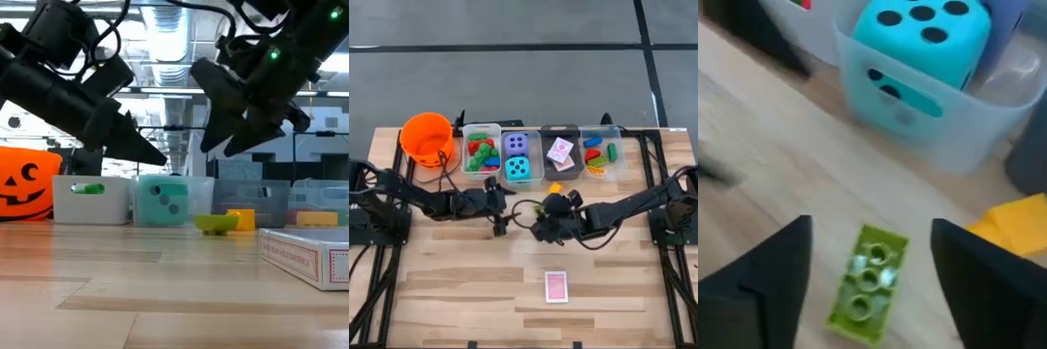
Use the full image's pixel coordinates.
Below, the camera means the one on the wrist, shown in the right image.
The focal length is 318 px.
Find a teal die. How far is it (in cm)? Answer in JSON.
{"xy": [922, 39], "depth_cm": 19.5}
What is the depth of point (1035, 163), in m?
0.204
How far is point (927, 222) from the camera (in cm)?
22.4
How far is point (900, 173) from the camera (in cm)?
24.4
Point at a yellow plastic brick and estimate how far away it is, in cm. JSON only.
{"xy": [1021, 225], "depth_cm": 18.9}
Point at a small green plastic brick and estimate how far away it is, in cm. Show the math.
Location: (867, 282)
Edges: (843, 275), (894, 294)
Size in the image = sqrt((894 - 843)^2 + (294 - 275)^2) = 54 px
Physical size: about 3.0 cm
Distance = focal length * physical size / size in the image = 318 * 3.0 / 54 = 17.7 cm
